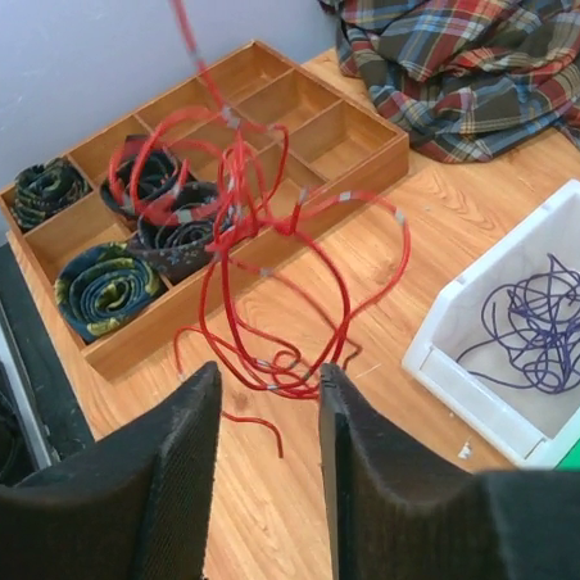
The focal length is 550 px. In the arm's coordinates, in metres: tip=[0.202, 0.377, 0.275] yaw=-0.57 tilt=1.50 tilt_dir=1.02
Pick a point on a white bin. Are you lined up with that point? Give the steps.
White bin: pixel (520, 429)
Spot straight below the gripper: (355, 568)
Gap right in the image: about 0.111 m
Gap up in the image: about 0.069 m
Image right, in the arm's axes = (cos(yaw), sin(yaw)) = (cos(-0.57), sin(-0.57)) = (0.842, -0.540)
Image up, in the arm's axes = (-sin(yaw), cos(yaw)) = (0.540, 0.842)
Move = gap right * image right + gap up * image up = 0.111 * (0.842, -0.540) + 0.069 * (0.540, 0.842) = (0.131, -0.002) m
New position = tip + move = (0.202, 0.377) + (0.131, -0.002) = (0.333, 0.375) m
Length of the move = sqrt(0.131^2 + (-0.002)^2) = 0.131 m
Lined up (within 0.02 m)? 0.131 >= 0.02, so no
